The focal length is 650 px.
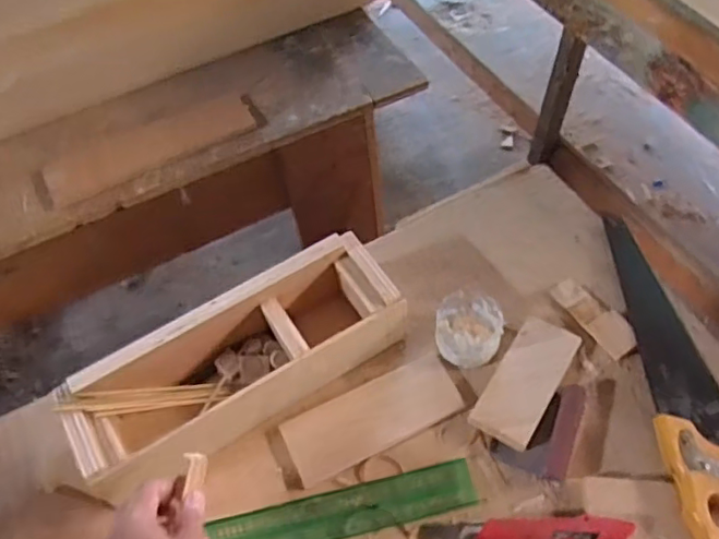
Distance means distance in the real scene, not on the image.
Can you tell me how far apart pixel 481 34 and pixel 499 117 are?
51.3cm

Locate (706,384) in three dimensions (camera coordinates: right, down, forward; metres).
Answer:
(0.346, 0.115, 0.636)

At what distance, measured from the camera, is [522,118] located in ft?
5.68

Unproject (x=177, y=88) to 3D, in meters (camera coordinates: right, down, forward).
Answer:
(-0.269, -0.267, 0.983)

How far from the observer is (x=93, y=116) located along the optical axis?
0.95m

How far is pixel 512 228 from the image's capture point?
776 millimetres

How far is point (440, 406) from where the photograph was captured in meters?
0.63

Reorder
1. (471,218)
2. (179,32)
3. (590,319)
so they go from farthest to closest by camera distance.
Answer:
(179,32)
(471,218)
(590,319)

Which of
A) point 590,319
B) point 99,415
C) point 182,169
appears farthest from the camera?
point 182,169

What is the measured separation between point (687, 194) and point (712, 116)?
75.7 cm

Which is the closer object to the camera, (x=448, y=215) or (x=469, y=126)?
(x=448, y=215)

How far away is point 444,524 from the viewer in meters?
0.57

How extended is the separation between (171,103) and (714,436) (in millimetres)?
808

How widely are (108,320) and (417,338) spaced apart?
3.839ft

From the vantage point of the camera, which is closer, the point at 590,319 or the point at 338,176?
the point at 590,319

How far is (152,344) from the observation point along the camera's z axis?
1.973 ft

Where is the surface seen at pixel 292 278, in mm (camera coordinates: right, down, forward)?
(-66, 9, 657)

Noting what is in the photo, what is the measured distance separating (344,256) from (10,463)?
0.38 meters

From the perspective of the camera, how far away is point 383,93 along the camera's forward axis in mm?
955

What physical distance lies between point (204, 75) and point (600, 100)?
1.44 m

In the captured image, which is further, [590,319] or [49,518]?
[590,319]

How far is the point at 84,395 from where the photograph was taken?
0.59 m

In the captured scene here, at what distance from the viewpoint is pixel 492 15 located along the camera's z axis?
2311 millimetres
